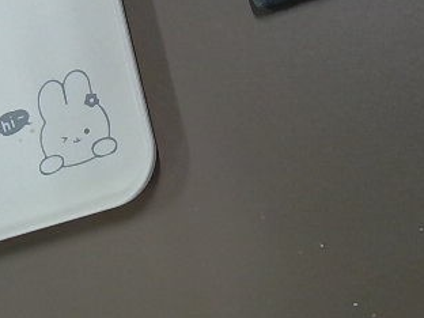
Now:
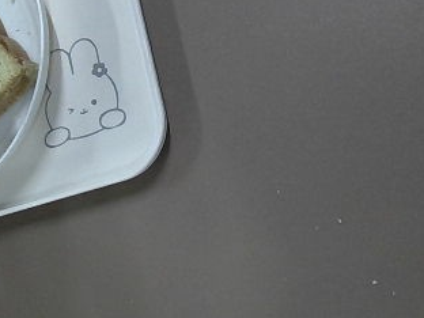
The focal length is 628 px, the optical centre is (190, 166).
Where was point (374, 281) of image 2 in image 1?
[355, 304]
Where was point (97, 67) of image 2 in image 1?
[89, 97]
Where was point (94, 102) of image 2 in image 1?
[87, 131]
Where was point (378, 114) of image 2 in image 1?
[357, 143]
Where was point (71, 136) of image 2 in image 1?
[65, 164]
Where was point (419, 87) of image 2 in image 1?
[395, 118]
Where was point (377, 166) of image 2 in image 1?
[356, 193]
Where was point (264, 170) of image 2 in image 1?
[249, 197]
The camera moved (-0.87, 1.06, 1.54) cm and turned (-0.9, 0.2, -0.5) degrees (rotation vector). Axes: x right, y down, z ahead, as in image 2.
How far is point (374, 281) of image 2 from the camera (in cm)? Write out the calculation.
Same point in image 1: (355, 304)
Lens distortion: small
Without the rotation = (355, 304) rotated by (0.9, -0.2, 0.5) degrees = (351, 295)
Disparity in x = 351 - 374 = -23 px
Pixels from centre = 351 - 190 = 161 px
Depth = (focal length * move right - pixels from centre * move ahead) / disparity = (628 * (-0.87) - 161 * 1.54) / (-23) = (-546.36 - 247.94) / (-23) = -794.3 / (-23) = 34.5 cm
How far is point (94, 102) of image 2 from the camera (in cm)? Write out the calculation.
Same point in image 1: (87, 131)
Lens distortion: small
Without the rotation = (87, 131) rotated by (0.9, -0.2, 0.5) degrees = (85, 120)
Disparity in y = 120 - 102 = 18 px
Pixels from centre = 120 - 166 = -46 px
Depth = (focal length * move down - pixels from centre * move ahead) / disparity = (628 * 1.06 - (-46) * 1.54) / 18 = (665.68 - (-70.84)) / 18 = 736.52 / 18 = 40.9 cm
